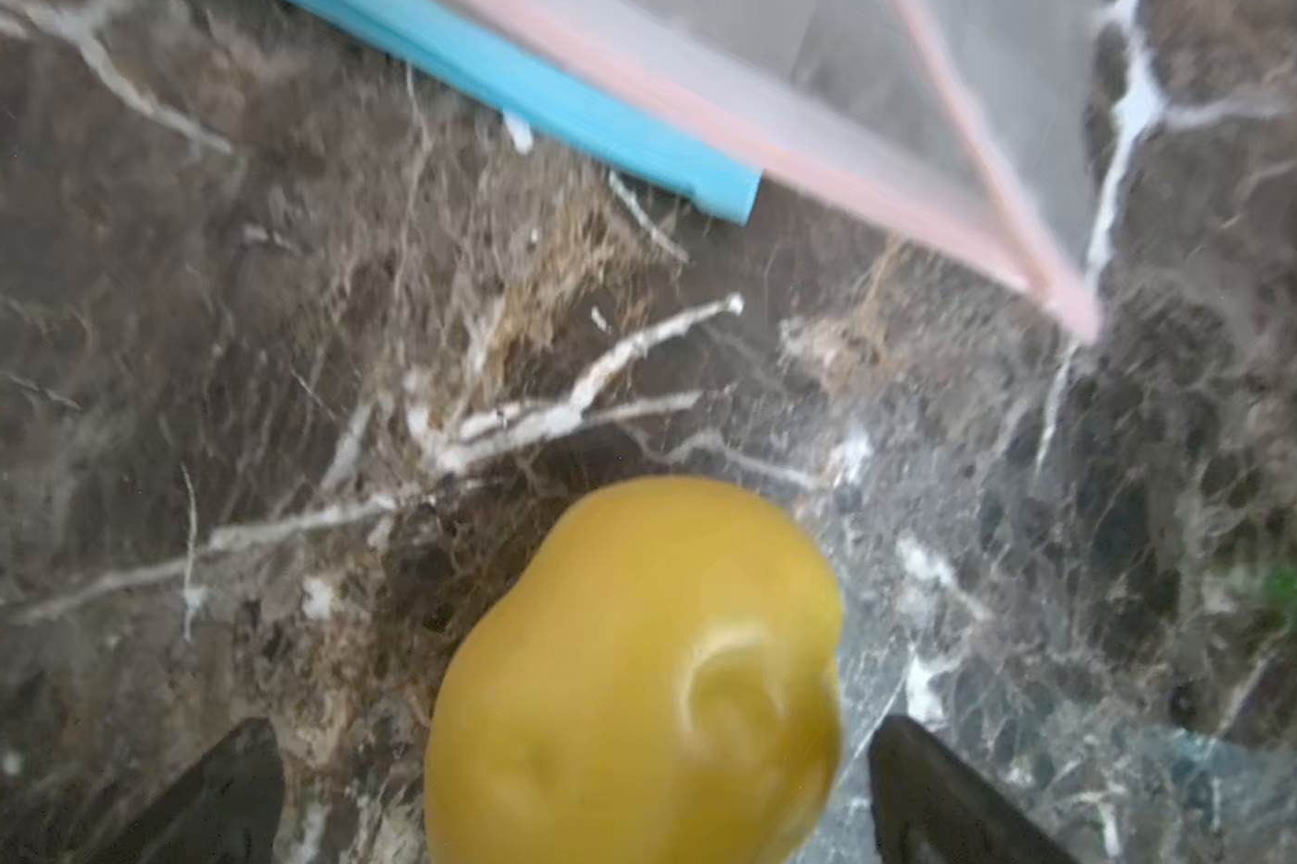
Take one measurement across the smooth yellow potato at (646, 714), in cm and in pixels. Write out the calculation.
Real size ≈ 6.7 cm
Edges: (434, 714), (838, 714)
Apparent size = 838 - 434 = 404 px
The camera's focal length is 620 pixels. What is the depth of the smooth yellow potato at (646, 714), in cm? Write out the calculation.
Depth = focal length · real size / apparent size = 620 · 6.7 / 404 = 10.3 cm
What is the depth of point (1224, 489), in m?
0.16
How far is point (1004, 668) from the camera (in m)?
0.15
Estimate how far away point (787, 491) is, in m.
0.15
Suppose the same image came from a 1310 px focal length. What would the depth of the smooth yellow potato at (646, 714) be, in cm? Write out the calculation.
Depth = focal length · real size / apparent size = 1310 · 6.7 / 404 = 21.7 cm
